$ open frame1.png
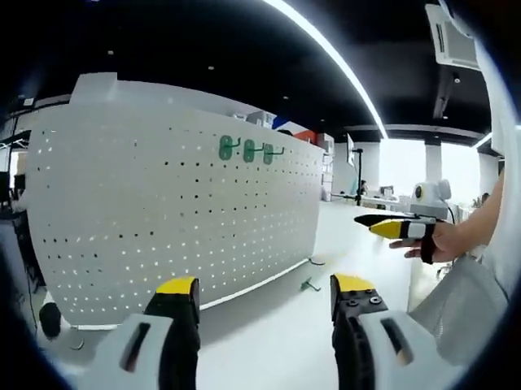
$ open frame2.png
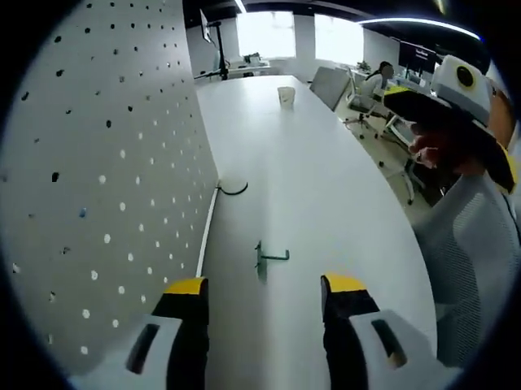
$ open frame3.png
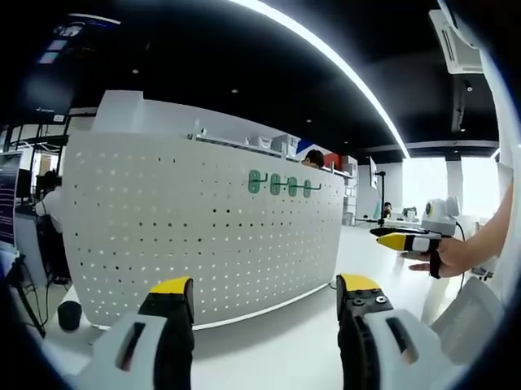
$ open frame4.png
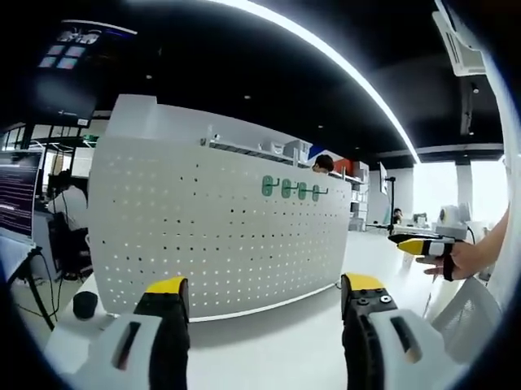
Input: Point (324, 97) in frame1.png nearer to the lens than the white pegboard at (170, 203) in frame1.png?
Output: No
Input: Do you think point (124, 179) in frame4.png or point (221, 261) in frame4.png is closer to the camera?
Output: Point (124, 179) in frame4.png
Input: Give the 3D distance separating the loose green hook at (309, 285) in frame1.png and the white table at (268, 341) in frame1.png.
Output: 20.8 centimetres
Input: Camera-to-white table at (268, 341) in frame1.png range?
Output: 21.8 centimetres
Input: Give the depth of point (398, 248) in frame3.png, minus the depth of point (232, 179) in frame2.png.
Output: -13.2 centimetres
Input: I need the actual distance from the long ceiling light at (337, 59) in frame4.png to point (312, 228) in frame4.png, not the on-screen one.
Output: 188.4 centimetres
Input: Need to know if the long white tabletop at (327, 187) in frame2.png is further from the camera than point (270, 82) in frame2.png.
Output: No
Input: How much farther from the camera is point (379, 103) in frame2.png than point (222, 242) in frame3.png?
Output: 115.3 centimetres
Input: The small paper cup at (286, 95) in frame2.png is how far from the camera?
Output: 56.6 centimetres
